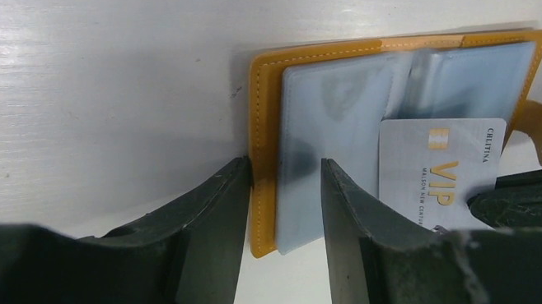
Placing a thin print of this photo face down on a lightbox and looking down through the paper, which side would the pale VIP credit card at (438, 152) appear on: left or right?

left

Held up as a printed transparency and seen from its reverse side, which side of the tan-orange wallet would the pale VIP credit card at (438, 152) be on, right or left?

right

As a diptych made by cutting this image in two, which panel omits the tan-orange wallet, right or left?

left

